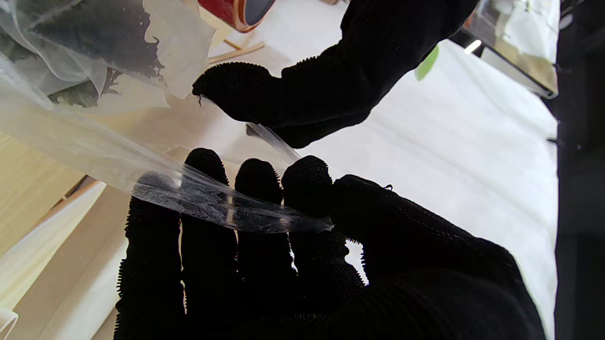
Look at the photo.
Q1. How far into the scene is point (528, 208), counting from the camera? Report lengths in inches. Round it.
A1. 28in

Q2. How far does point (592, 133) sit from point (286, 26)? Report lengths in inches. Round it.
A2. 102in

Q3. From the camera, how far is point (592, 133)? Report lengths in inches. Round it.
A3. 76in

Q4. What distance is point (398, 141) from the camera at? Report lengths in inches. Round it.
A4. 28in

